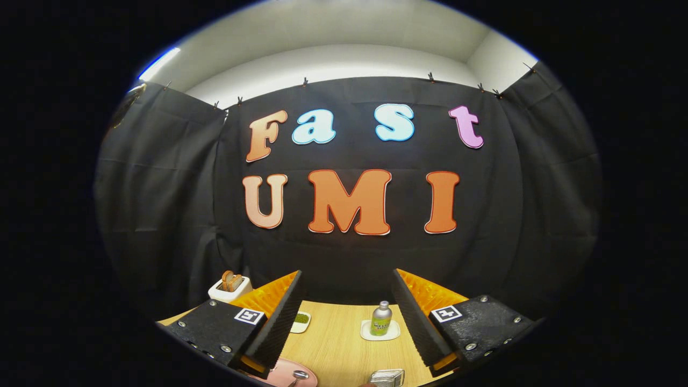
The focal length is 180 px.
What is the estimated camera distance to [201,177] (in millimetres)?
785

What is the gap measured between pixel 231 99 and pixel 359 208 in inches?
51.48

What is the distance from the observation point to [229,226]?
845mm

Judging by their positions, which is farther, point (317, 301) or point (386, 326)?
point (317, 301)

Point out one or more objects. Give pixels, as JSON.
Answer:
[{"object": "tabletop", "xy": [338, 344]}]

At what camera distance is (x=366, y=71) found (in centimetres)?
75.0

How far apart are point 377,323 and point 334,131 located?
878mm

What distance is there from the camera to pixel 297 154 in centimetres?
78.6

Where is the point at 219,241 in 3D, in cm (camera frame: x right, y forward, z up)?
(-77.1, 81.9, -28.1)

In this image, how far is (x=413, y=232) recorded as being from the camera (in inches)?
27.63

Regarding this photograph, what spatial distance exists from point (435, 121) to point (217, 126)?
1.302 metres

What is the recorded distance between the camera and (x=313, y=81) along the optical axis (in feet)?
2.603

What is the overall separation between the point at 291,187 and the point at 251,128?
51.7 cm

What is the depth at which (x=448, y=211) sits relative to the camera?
2.225ft

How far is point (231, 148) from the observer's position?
839mm

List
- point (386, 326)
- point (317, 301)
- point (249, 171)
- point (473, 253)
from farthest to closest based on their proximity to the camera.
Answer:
point (249, 171)
point (317, 301)
point (473, 253)
point (386, 326)

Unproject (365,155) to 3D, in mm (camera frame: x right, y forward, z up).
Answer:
(73, 734, 225)

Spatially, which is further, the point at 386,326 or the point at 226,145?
the point at 226,145
